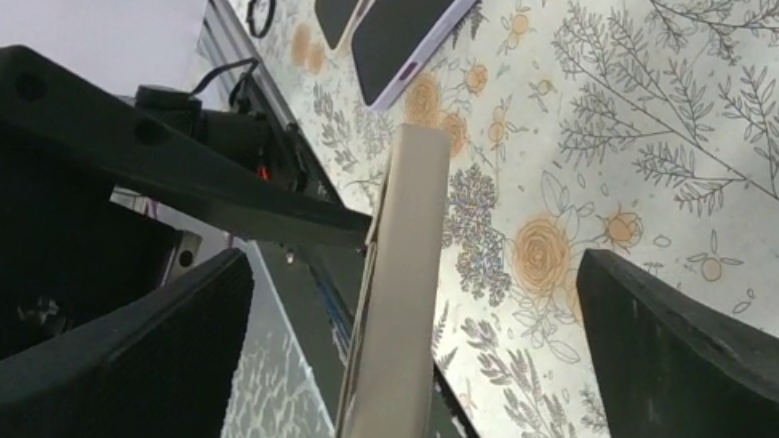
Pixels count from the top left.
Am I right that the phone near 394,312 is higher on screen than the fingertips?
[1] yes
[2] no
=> 2
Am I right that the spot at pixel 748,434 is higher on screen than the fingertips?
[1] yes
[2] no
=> 2
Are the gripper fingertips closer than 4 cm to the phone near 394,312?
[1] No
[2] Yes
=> 2
